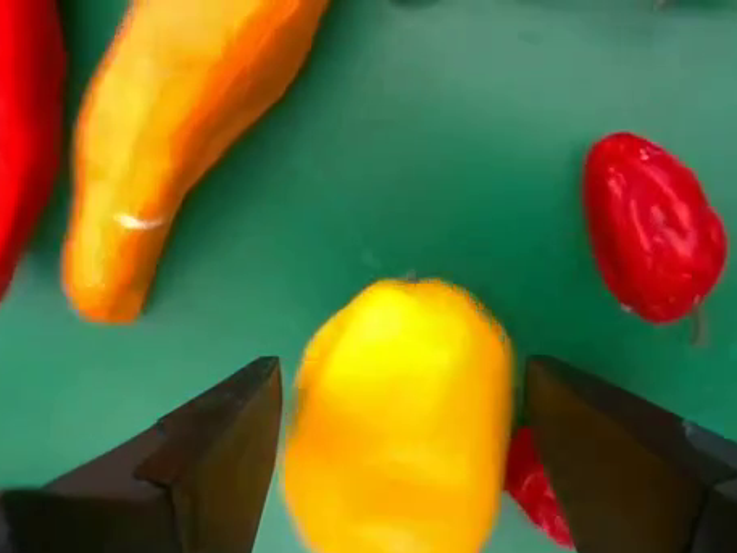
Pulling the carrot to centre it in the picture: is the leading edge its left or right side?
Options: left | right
right
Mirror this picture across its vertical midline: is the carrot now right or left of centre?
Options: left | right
right
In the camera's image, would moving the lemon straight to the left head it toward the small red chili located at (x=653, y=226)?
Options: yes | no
no
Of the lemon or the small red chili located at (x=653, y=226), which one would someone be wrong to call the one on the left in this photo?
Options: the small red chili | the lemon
the small red chili
